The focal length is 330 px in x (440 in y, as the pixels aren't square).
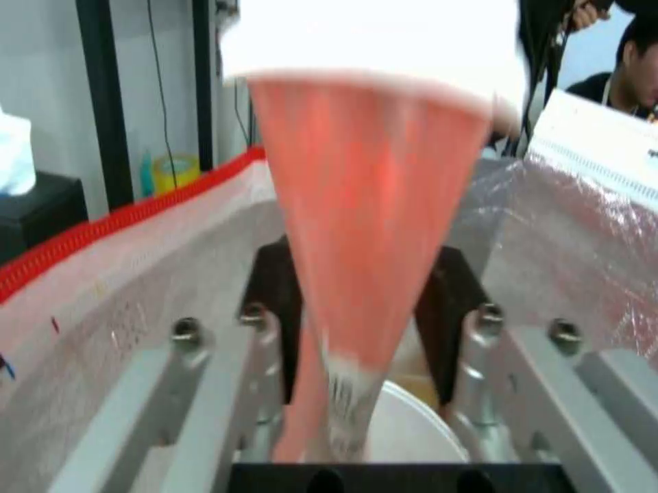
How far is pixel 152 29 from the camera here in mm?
894

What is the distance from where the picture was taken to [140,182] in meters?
0.899

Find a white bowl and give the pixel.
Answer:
(405,428)

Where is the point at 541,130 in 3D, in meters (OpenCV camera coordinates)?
(0.149, -0.062, 0.231)

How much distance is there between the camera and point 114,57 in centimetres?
66.0

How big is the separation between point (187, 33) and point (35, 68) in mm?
548

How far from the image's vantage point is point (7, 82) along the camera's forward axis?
0.561 m

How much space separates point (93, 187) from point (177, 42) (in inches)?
17.96

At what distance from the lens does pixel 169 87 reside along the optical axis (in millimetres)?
1017

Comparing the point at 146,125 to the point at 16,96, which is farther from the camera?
the point at 146,125

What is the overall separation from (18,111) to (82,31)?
0.157 metres

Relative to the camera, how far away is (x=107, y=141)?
2.270 feet

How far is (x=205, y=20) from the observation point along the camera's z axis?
3.578 ft

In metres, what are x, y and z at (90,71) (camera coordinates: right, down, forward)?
(-0.474, -0.261, 0.644)

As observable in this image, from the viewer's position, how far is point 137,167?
91.1 cm

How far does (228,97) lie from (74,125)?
83.7cm

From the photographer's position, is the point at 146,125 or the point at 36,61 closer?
the point at 36,61
